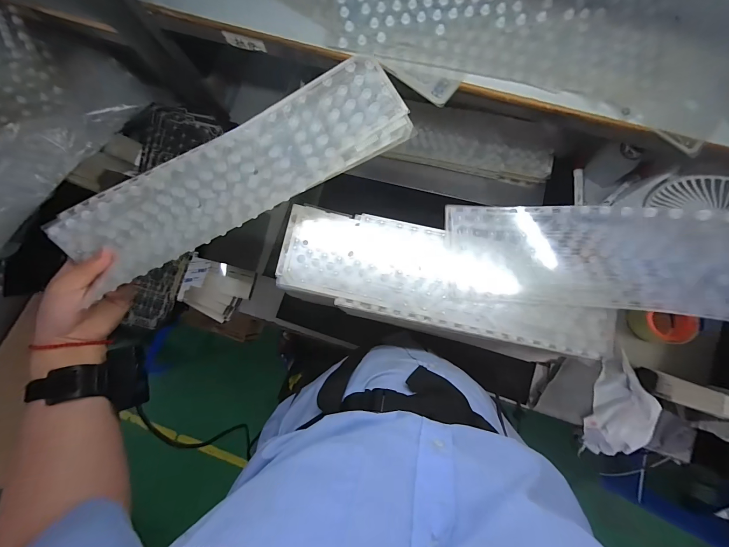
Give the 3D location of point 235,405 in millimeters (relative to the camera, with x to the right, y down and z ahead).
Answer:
(-519, 532, 1264)

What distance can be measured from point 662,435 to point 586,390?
0.14 meters

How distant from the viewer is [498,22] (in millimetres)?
379

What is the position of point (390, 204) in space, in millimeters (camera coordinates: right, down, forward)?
(55, -146, 661)

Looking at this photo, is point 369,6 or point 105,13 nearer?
point 369,6

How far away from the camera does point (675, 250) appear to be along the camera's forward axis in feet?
1.07

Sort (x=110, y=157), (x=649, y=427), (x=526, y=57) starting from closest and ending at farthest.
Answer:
(x=526, y=57), (x=649, y=427), (x=110, y=157)

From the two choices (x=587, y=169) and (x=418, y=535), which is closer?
(x=418, y=535)

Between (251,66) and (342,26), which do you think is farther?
(251,66)

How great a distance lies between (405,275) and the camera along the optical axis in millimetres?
403

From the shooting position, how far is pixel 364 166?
639 millimetres

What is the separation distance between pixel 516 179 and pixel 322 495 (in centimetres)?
63.2

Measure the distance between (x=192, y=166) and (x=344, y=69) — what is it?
0.673ft

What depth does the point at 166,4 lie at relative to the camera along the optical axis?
0.43m

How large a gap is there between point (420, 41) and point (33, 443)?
60.7 cm

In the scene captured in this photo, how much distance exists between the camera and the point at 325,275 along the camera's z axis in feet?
1.31

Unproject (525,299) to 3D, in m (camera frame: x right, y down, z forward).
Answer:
(0.199, 0.032, 0.388)

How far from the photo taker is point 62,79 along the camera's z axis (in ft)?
1.77

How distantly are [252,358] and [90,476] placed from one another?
40.63 inches

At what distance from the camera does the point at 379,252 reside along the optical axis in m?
0.41

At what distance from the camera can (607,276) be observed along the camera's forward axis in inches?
14.73

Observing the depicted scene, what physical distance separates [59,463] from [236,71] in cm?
74.3

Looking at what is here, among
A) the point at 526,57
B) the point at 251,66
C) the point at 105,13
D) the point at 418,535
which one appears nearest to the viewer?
the point at 418,535
